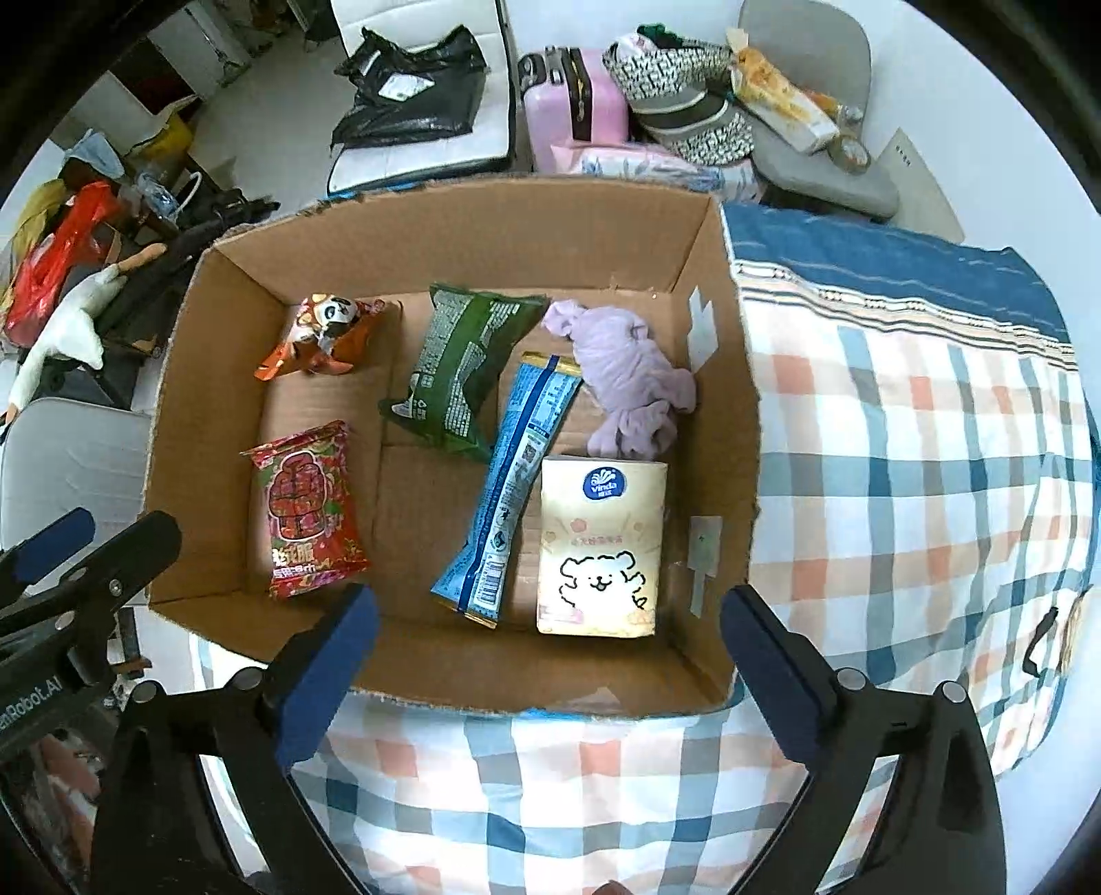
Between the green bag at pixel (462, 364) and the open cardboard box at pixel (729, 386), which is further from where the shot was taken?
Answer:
green bag
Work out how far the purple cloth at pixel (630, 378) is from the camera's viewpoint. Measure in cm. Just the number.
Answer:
22.8
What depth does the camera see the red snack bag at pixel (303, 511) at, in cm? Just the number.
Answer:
24.4
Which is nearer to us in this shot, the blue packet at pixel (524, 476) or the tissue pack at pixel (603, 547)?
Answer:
tissue pack
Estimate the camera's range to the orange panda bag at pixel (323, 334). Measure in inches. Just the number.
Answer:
9.1
